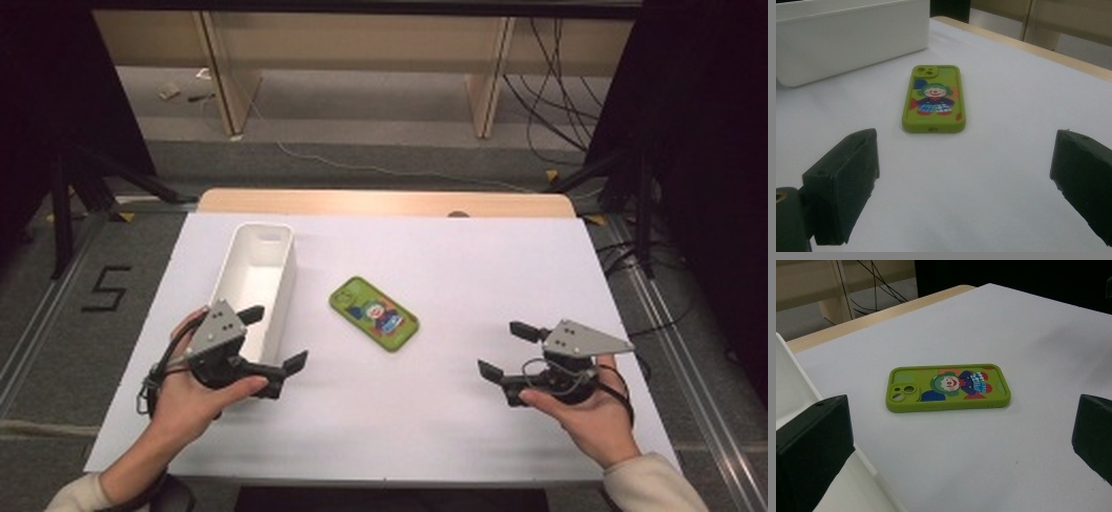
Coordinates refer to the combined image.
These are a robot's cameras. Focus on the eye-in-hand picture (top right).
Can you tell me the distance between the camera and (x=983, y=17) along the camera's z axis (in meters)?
2.043

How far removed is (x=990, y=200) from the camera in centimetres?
20.3

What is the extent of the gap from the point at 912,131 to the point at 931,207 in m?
0.099

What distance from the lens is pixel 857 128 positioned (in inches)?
10.79

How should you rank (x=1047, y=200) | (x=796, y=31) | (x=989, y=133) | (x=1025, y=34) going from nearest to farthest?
(x=1047, y=200), (x=989, y=133), (x=796, y=31), (x=1025, y=34)

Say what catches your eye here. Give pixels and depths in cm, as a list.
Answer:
- case (934, 99): 30.1 cm
- bin (842, 37): 34.1 cm

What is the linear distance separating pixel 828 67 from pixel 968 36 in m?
0.304

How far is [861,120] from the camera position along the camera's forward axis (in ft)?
0.937

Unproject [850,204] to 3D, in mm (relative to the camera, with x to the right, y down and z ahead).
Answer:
(-30, 25, 72)

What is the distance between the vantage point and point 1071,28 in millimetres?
1514

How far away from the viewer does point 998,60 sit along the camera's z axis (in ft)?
1.378

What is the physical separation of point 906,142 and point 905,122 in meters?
0.024

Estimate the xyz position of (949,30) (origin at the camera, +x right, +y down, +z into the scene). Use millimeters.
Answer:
(14, -229, 542)

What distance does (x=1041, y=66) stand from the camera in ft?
1.316

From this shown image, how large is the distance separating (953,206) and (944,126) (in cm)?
9.6

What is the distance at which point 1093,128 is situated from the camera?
27.6 cm

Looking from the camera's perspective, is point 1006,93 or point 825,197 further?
point 1006,93

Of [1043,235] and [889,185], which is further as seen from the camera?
[889,185]
